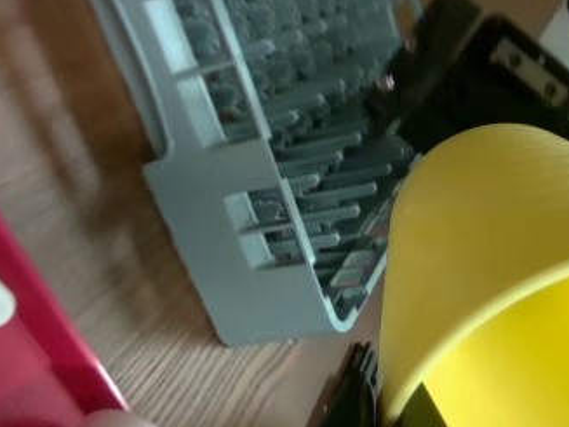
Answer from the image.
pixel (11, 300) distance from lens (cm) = 32
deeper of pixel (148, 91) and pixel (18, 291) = pixel (148, 91)
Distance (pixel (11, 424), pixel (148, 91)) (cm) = 21
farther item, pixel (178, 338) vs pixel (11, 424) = pixel (178, 338)
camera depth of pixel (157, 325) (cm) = 41
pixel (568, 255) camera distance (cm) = 6
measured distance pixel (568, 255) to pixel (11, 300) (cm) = 31
